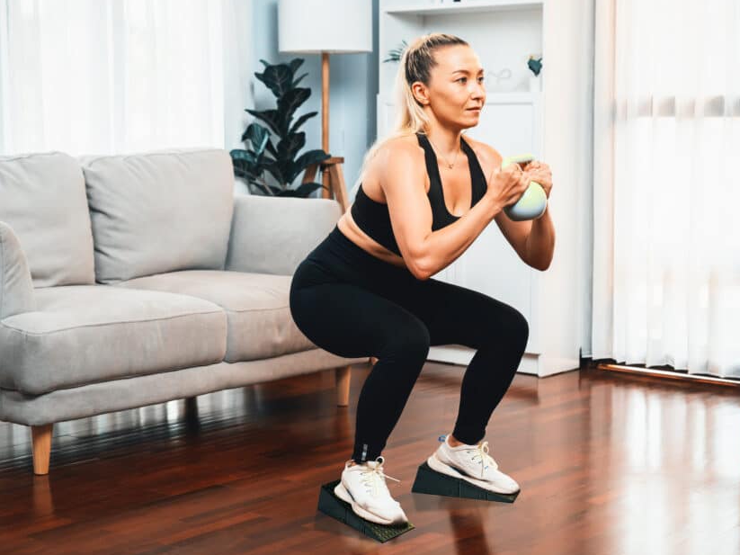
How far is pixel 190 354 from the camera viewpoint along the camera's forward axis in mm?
3193

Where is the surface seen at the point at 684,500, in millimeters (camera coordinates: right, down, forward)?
(765, 542, 2714)

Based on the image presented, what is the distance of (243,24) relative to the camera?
4670mm

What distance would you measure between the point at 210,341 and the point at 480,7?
204cm

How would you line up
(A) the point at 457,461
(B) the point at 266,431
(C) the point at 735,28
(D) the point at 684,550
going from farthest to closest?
(C) the point at 735,28, (B) the point at 266,431, (A) the point at 457,461, (D) the point at 684,550

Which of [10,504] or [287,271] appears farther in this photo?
[287,271]

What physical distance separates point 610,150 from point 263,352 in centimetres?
178

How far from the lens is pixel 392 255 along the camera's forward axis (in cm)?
266

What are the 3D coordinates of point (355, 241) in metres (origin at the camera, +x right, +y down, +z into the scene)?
(-0.03, -0.09, 2.69)

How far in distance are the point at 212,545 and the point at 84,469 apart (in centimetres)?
76

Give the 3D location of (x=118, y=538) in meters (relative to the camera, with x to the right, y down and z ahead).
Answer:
(-0.54, 0.56, 2.45)

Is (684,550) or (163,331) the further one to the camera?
(163,331)

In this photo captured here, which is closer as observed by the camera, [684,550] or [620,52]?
[684,550]

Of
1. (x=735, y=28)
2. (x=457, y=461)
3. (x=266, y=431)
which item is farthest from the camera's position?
(x=735, y=28)

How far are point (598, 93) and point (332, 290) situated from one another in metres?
2.15

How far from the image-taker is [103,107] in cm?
420

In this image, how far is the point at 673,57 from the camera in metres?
4.22

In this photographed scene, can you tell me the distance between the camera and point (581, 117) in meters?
4.47

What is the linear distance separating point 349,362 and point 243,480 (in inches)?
36.4

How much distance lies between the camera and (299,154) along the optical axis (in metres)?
5.03

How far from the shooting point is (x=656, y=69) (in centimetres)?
425

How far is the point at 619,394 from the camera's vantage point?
401cm

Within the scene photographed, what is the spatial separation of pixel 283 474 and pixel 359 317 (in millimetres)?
611
